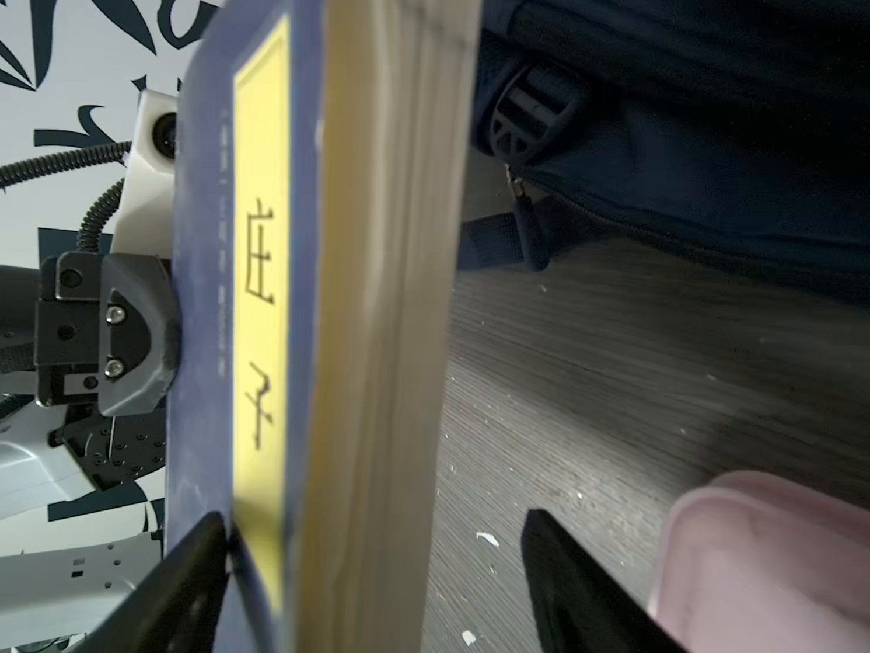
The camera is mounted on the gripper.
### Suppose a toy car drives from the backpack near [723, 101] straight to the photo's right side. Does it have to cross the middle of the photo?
no

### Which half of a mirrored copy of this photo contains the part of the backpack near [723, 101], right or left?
left

